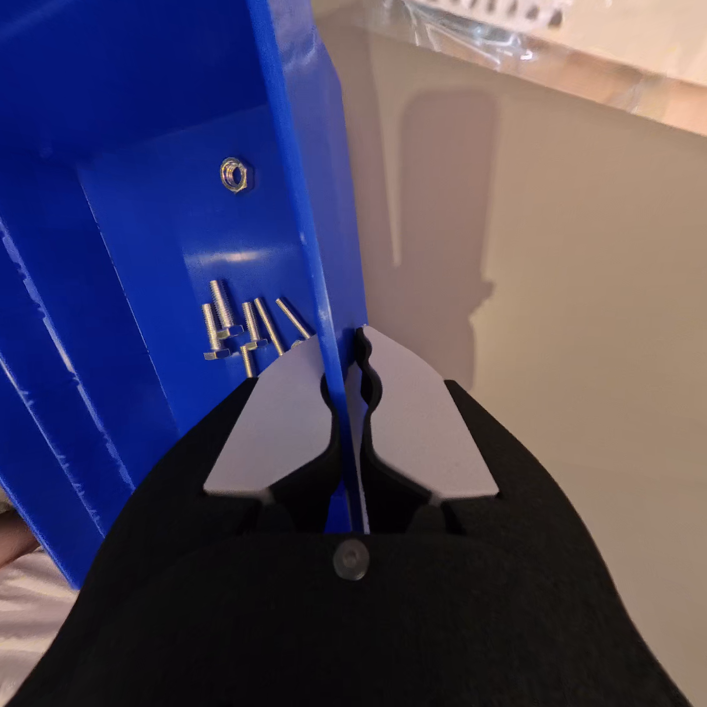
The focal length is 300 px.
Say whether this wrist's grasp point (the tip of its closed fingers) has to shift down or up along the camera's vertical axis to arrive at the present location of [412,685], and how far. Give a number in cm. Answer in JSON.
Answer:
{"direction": "down", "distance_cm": 5.1}

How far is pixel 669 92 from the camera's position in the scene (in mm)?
139

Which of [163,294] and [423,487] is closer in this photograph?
[423,487]

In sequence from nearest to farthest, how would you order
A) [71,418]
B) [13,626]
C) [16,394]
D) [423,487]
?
[423,487]
[16,394]
[71,418]
[13,626]

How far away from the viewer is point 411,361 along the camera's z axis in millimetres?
103

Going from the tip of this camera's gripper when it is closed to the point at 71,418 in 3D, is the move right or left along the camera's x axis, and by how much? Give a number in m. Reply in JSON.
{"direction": "left", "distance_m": 0.180}

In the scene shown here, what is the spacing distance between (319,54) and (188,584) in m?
0.153

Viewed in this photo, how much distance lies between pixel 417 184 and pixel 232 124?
106 millimetres

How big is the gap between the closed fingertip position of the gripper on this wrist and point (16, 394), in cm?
18.9

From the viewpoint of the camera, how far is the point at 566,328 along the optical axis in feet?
0.599

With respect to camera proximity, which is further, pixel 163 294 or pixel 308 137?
pixel 163 294

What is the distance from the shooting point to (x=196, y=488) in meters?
0.063

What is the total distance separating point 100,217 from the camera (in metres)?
0.192

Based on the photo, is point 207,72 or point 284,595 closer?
point 284,595

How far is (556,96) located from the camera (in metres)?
0.149

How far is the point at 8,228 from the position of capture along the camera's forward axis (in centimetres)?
15.7

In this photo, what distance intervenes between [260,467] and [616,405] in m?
0.226

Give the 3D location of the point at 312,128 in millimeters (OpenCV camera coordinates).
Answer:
(-12, -63, 83)

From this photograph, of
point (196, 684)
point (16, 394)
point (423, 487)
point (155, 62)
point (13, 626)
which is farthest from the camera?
point (13, 626)

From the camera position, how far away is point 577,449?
207 millimetres

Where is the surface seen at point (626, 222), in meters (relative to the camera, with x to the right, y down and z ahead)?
(0.146, -0.070, 0.159)

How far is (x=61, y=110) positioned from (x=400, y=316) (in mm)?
203

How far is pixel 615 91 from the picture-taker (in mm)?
143

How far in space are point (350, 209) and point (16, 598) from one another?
2.041 ft

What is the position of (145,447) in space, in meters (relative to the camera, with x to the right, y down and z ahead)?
(-0.165, 0.074, 0.235)

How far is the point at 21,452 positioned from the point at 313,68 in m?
0.241

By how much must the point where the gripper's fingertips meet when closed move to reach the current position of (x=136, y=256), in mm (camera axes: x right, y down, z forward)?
(-144, -55, 54)
